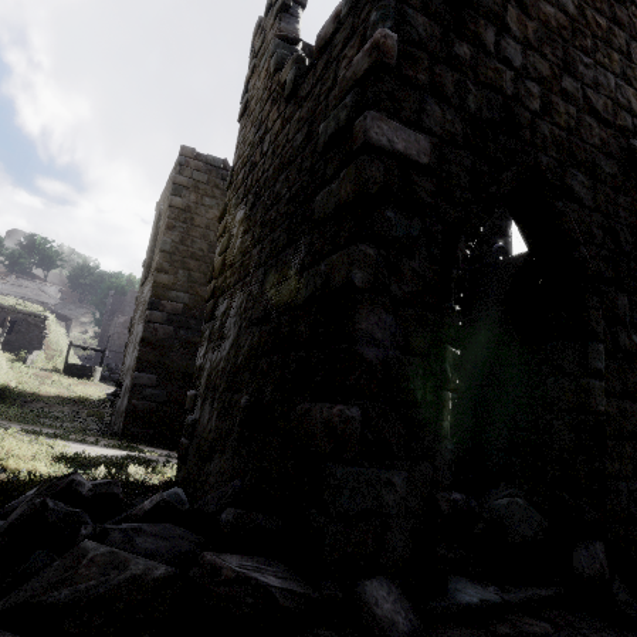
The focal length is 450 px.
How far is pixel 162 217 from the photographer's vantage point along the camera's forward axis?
17514 millimetres

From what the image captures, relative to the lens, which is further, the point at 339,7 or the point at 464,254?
the point at 339,7

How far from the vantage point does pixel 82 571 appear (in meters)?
2.43

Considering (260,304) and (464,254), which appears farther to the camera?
(260,304)

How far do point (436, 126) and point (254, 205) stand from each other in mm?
3594

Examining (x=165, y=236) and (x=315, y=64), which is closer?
(x=315, y=64)

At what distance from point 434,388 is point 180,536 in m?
2.30

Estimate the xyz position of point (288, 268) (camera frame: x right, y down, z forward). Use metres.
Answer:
(-0.33, -0.56, 5.08)

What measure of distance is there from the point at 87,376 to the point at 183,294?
14901 millimetres

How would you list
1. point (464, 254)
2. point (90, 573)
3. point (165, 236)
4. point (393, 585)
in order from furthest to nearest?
point (165, 236), point (464, 254), point (393, 585), point (90, 573)

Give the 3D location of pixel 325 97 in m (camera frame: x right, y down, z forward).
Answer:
(0.08, -2.53, 5.11)

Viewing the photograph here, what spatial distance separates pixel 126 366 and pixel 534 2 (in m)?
16.5

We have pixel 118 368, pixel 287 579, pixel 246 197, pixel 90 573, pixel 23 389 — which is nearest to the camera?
pixel 90 573

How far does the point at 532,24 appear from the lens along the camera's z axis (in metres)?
5.13

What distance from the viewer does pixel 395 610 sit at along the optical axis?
124 inches

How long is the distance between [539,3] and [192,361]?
44.4 feet

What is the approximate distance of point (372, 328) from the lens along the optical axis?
3.60 metres

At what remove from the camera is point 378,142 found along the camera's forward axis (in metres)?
3.85

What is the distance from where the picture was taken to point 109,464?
8873mm

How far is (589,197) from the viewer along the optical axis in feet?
16.9

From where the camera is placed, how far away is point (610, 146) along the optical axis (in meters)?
5.49

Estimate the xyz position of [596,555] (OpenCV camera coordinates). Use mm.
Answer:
(2529, 2148, 4143)

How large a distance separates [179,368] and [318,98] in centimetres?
1191
